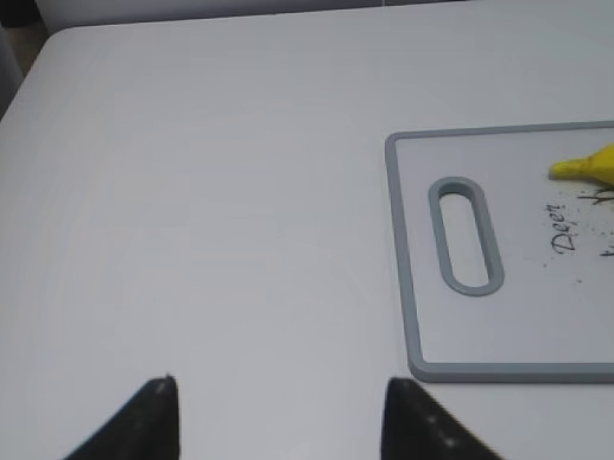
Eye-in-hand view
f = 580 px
1. To get the handle out of the picture by the shortest sideways route, do I slide it left or right?
right
2. If a crop mistakenly cut the handle out of the photo, which half was kept, left or right?
left
3. Would a gripper starting at the right edge of the image have less or more risk of hitting the cutting board at (549,308) than one at the left edge?
more
